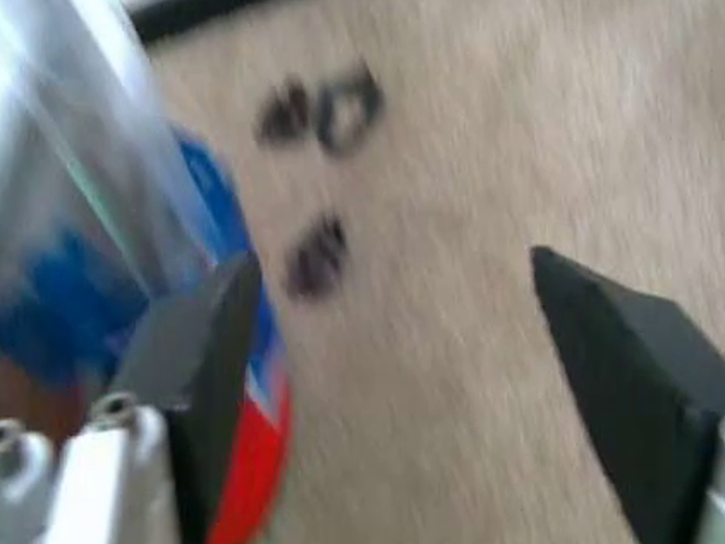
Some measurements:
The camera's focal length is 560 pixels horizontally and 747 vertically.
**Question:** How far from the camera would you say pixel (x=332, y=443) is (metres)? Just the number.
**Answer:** 0.388

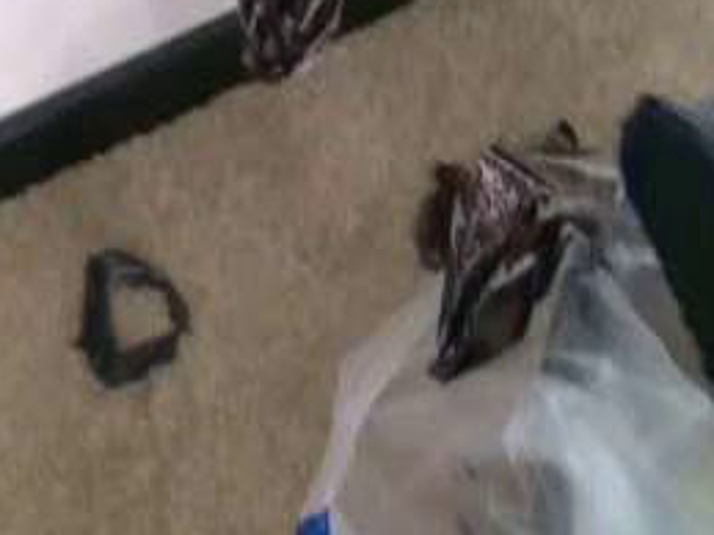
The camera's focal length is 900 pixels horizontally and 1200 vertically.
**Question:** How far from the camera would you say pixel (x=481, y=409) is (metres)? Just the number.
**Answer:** 0.239

